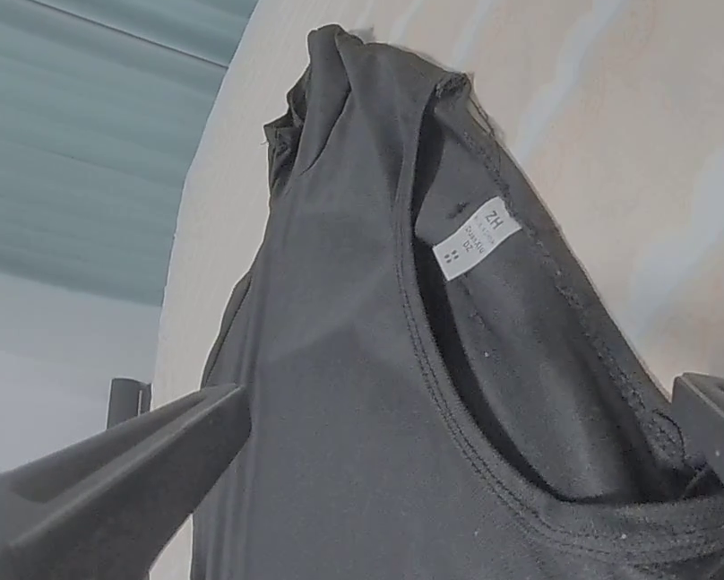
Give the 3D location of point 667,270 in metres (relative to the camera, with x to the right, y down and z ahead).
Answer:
(0.078, -0.001, 0.105)

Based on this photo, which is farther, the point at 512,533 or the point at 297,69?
the point at 297,69

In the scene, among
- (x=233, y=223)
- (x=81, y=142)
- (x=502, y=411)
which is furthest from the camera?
(x=81, y=142)

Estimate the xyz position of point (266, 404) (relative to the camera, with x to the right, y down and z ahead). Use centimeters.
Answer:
(-7.0, 8.5, 35.3)

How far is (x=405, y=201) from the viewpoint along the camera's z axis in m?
0.208

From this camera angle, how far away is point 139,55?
1553 mm

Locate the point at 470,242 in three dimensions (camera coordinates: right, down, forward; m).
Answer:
(0.040, -0.017, 0.167)

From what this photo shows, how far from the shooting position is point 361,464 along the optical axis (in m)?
0.225

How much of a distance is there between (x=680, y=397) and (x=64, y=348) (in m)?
2.908

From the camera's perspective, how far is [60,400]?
7.667 ft

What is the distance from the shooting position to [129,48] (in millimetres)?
1522

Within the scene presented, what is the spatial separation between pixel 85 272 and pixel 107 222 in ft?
1.425

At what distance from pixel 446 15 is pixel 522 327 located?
0.176 meters

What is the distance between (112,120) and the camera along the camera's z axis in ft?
5.820

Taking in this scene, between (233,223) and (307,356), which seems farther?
(233,223)

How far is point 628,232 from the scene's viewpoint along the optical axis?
0.117 meters

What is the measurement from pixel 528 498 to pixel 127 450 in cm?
10.5

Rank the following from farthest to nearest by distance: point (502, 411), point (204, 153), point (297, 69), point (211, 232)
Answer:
point (204, 153)
point (211, 232)
point (297, 69)
point (502, 411)

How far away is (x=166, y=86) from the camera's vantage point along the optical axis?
168.2cm

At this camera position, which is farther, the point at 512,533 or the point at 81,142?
the point at 81,142

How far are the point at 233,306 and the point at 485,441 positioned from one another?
38.2 cm

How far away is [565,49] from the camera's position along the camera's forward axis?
140 millimetres

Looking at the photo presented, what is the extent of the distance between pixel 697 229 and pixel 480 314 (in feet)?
0.258
